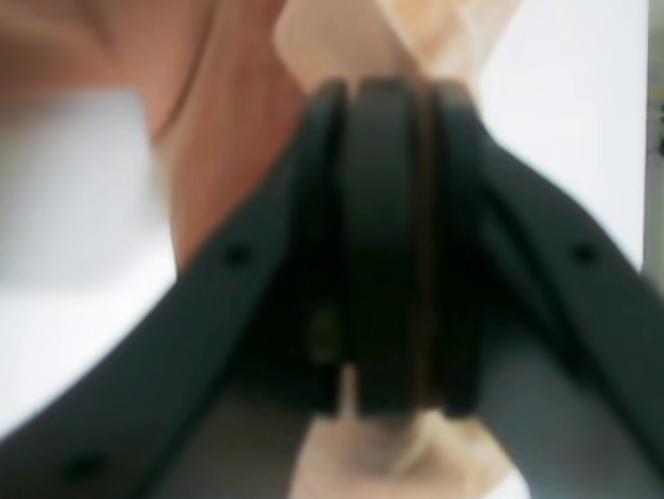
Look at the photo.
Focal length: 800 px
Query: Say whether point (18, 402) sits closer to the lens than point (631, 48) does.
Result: yes
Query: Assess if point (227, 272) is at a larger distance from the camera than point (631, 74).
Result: no
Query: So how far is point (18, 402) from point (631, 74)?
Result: about 40.2 cm
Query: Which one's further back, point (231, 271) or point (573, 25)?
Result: point (573, 25)
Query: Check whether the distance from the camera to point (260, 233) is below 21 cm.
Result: yes
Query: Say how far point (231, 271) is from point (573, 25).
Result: about 43.8 cm
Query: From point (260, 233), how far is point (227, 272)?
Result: about 0.7 cm
